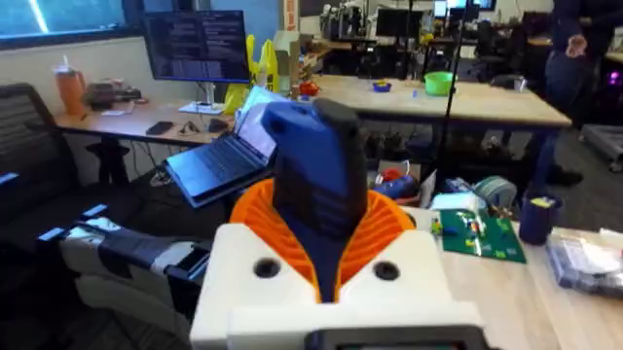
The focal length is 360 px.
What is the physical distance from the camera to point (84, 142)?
7.044 ft

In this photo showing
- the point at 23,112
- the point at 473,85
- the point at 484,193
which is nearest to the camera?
the point at 484,193

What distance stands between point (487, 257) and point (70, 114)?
6.941ft

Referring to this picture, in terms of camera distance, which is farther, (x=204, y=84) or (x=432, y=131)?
(x=432, y=131)

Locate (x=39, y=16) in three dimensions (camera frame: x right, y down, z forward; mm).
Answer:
(-1628, -910, 2095)

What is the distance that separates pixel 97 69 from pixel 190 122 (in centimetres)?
103.8

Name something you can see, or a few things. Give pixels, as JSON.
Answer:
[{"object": "screwdriver", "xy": [316, 175]}]

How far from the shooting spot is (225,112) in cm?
192.1

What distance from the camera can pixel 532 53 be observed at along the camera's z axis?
529.3cm

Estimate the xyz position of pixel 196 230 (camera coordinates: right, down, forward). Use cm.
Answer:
(-76.4, 39.1, 227.6)

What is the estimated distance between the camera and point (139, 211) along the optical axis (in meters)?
1.753

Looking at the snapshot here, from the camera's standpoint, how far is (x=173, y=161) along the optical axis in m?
1.173

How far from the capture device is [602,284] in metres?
0.632

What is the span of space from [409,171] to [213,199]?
65.8cm

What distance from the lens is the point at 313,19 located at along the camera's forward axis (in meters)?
5.507

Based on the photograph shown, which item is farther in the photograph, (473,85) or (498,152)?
(473,85)

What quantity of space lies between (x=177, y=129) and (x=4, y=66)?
3.296 feet

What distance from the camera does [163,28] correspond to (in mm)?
1877
